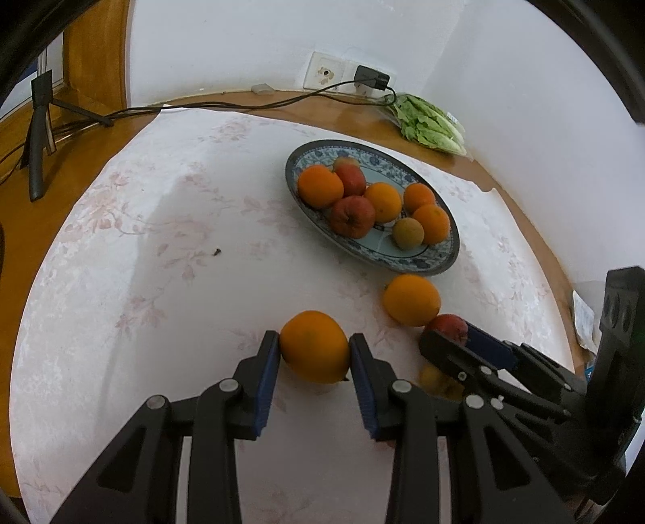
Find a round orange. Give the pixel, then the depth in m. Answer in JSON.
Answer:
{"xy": [315, 346], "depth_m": 0.106}

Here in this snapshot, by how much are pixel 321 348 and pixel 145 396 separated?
95mm

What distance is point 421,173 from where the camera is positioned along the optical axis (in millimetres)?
308

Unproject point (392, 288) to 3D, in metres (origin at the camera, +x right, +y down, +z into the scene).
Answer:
(0.050, 0.008, 0.149)

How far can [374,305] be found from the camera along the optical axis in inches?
6.45

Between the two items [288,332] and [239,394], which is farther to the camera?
[288,332]

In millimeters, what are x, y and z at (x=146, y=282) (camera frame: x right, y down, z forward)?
(-100, 4, 125)

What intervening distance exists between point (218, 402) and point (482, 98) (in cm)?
78.9

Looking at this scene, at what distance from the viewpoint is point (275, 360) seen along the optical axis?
104mm

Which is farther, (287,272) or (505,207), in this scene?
(505,207)

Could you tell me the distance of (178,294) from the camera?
5.08 inches

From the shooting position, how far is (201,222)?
160 millimetres

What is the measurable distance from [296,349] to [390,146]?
360 millimetres

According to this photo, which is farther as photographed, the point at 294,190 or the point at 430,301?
the point at 294,190

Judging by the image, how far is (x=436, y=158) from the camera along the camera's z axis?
1.282 feet

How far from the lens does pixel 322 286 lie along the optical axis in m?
0.160

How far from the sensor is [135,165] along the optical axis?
0.172 meters

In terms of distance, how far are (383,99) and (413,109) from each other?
6.2 cm
